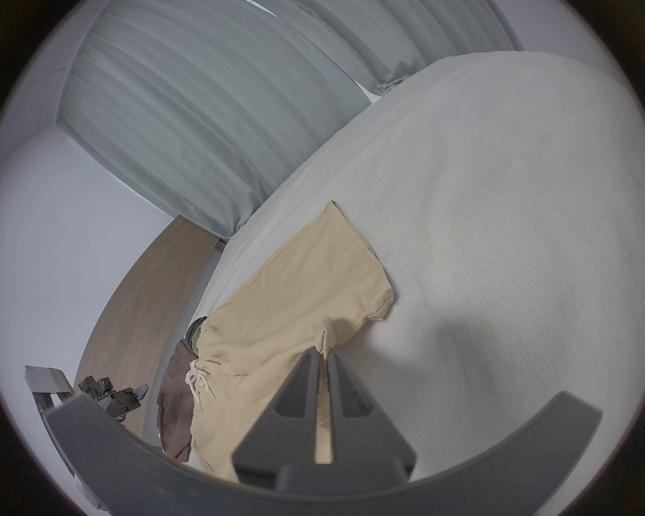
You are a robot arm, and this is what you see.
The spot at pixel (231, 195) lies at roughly 109.9 cm from the camera.
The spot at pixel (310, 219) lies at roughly 34.8 cm from the camera.
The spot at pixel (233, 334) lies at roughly 26.6 cm from the camera.
